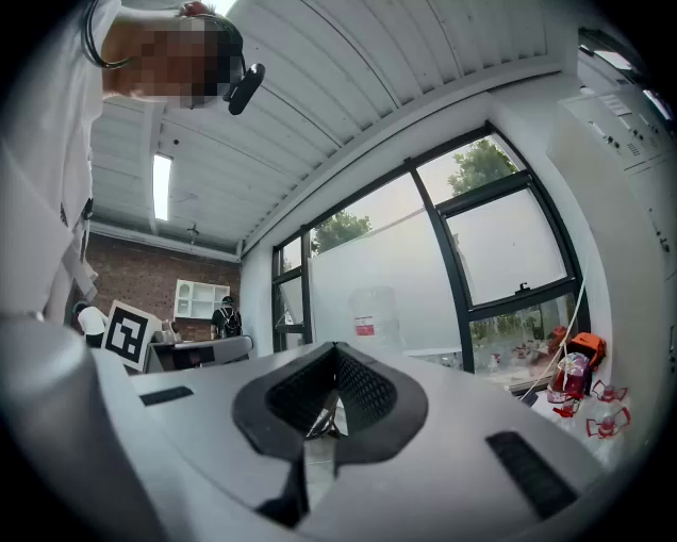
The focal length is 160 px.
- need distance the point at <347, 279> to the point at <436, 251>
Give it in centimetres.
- 95.0 cm
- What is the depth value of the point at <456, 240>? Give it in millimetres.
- 1064 mm
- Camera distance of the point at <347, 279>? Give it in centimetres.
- 177.9 cm
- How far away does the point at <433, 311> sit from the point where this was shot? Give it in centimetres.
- 114.3 cm
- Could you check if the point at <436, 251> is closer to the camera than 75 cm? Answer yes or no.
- no
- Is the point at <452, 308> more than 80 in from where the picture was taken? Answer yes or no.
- no
